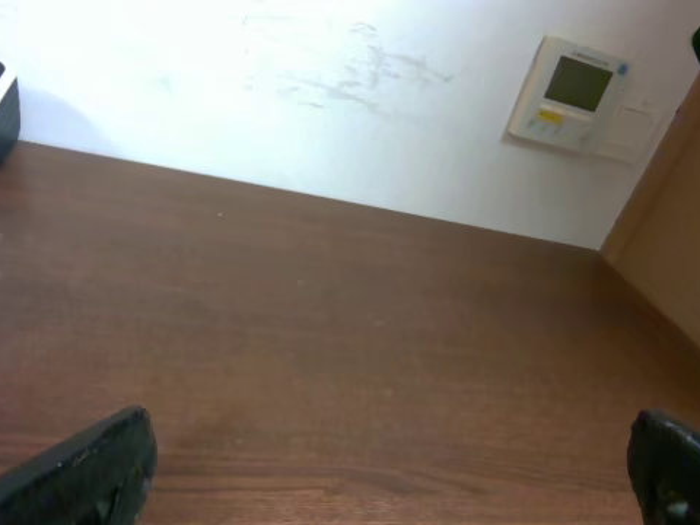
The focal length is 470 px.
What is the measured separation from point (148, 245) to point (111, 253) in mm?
31

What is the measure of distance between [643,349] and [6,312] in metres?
0.588

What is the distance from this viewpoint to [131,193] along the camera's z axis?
51.8 centimetres

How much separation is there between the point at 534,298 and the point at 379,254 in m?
0.189

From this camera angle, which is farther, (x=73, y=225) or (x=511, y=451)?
(x=73, y=225)

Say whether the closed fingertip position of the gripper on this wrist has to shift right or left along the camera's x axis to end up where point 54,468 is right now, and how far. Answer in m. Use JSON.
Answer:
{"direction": "left", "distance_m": 0.051}

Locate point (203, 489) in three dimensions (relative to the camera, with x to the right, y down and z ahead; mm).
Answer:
(-78, 121, 259)

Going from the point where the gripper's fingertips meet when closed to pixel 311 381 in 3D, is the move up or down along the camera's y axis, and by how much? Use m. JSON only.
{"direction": "down", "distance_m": 0.051}

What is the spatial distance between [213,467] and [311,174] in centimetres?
42.1

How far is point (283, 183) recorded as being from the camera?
62.5 cm

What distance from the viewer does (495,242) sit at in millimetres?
652

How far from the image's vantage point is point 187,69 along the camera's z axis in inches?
21.44

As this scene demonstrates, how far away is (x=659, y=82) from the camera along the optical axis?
24.11 inches

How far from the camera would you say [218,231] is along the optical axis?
0.494 meters

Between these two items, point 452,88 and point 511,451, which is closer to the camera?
point 511,451

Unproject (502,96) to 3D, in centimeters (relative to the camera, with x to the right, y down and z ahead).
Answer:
(19.8, -21.5, 59.9)

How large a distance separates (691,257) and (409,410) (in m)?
0.486

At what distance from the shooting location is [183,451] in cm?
27.4

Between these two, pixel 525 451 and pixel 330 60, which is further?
pixel 330 60

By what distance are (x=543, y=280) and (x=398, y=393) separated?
12.80 inches

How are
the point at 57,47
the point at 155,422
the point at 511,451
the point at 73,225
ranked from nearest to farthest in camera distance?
the point at 155,422
the point at 511,451
the point at 73,225
the point at 57,47

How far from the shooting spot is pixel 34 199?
0.461 metres

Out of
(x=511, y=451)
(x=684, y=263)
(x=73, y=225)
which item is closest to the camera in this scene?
(x=511, y=451)

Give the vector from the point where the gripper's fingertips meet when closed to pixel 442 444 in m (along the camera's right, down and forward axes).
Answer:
(0.057, 0.091, 0.227)

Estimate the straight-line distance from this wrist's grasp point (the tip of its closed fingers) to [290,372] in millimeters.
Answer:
260

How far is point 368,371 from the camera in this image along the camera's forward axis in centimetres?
36.7

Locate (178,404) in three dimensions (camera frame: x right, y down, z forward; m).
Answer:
(-0.105, 0.088, 0.301)
